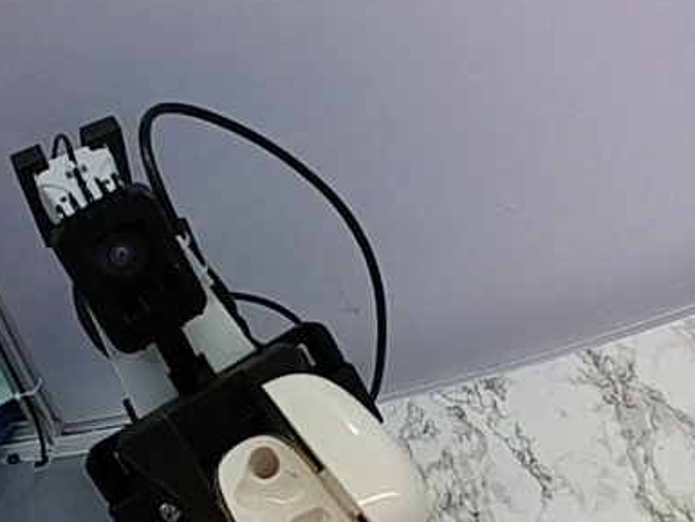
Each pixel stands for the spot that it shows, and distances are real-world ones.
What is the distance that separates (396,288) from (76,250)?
20.71 inches

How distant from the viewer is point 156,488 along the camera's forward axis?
0.172 m

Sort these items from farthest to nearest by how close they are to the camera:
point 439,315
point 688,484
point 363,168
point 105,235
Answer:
point 439,315 > point 363,168 > point 688,484 > point 105,235

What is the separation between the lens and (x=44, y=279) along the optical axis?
623 mm

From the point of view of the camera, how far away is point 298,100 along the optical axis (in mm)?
584

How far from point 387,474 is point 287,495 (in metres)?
0.024

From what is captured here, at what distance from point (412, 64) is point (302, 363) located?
0.448m

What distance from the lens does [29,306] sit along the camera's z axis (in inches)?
24.91

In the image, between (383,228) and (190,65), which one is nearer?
(190,65)

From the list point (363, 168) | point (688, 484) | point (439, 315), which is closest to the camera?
point (688, 484)

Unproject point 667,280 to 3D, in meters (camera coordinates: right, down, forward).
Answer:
(0.414, 0.027, 0.735)

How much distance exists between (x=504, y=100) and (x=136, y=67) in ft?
1.205

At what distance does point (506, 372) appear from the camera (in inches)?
26.35

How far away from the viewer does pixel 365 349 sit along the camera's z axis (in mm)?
709

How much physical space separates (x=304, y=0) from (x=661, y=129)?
42.6cm

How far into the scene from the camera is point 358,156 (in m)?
0.616

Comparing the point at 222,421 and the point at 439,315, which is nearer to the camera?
the point at 222,421

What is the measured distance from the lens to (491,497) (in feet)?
1.699

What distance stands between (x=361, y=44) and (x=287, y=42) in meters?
0.071

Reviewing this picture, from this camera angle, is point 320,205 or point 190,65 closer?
point 190,65

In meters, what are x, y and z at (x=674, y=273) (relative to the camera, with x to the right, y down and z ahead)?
(0.423, 0.018, 0.733)

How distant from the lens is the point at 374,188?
633mm

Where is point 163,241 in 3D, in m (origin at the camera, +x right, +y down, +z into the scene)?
(-0.057, -0.006, 0.189)
